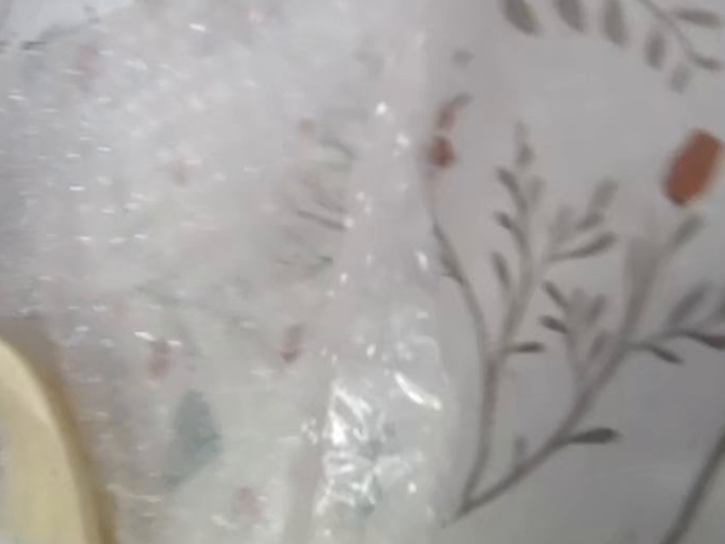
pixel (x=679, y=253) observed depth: 107 mm
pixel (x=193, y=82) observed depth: 191 mm
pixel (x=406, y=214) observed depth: 139 mm
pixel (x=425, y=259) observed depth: 136 mm
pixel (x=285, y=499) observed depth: 153 mm
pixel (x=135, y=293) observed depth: 202 mm
